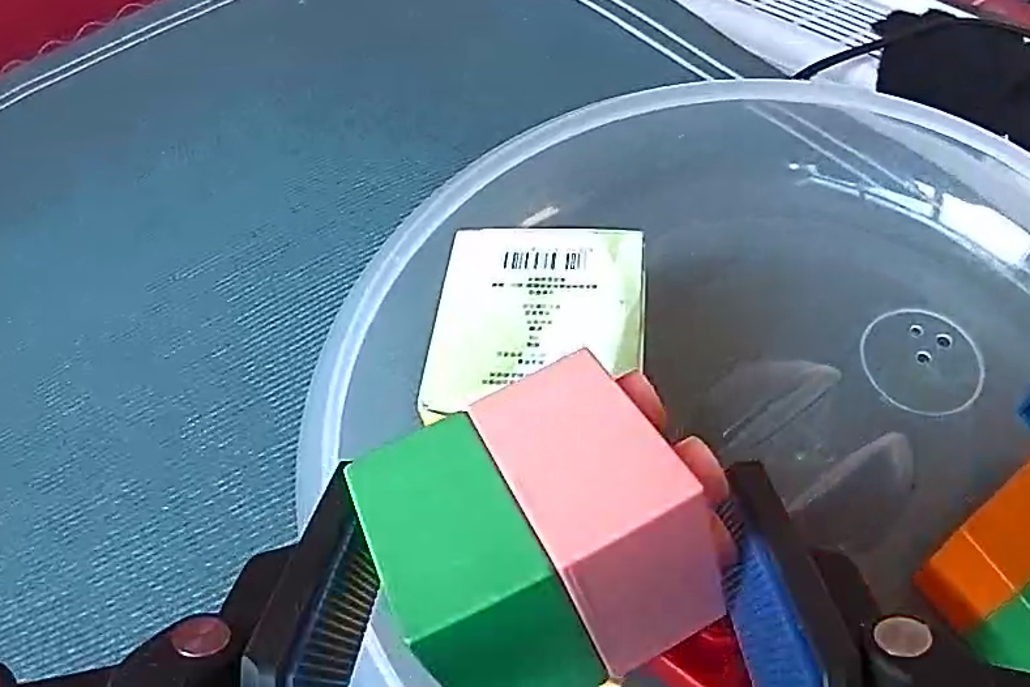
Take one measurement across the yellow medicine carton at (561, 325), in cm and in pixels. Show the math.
Actual size ≈ 4.4 cm
Edge pixels: (434, 325), (642, 325)
Size in the image = 642 - 434 = 208 px
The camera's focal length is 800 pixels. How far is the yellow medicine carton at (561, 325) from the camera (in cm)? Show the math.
Distance from the camera = focal length · actual size / size in the image = 800 · 4.4 / 208 = 16.9 cm
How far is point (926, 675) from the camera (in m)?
0.068
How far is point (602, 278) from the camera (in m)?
0.171
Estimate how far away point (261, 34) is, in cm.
39.0
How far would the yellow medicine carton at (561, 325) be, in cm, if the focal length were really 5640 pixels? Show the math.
Distance from the camera = focal length · actual size / size in the image = 5640 · 4.4 / 208 = 119.3 cm
